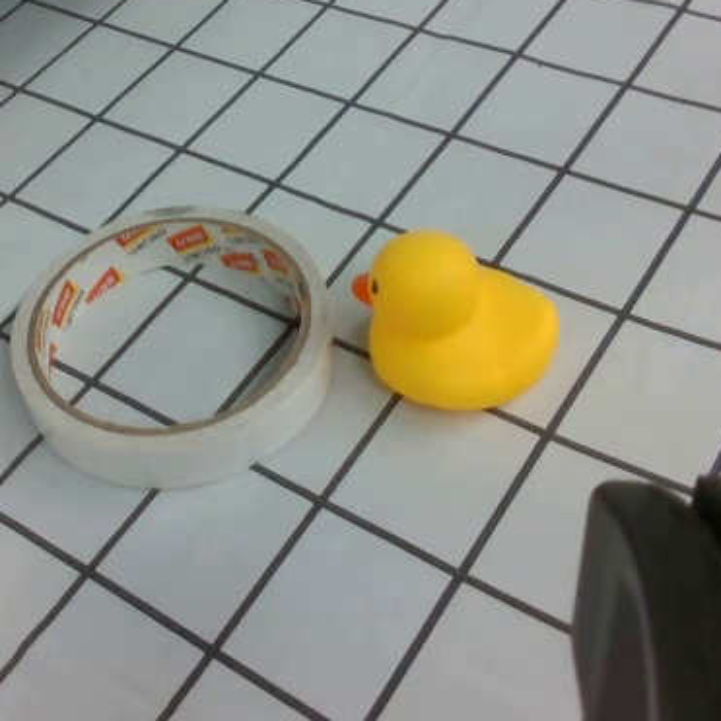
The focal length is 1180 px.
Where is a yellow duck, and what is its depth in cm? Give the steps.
Pixel: (461, 333)
Edges: (363, 274), (533, 383)
Size in the image = √((533 − 363)² + (383 − 274)²) = 202 px
Physical size ≈ 5.3 cm
Depth = focal length × physical size / size in the image = 1180 × 5.3 / 202 = 31.0 cm
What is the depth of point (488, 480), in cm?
30.5
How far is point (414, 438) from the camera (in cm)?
31.7
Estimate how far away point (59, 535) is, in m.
0.310
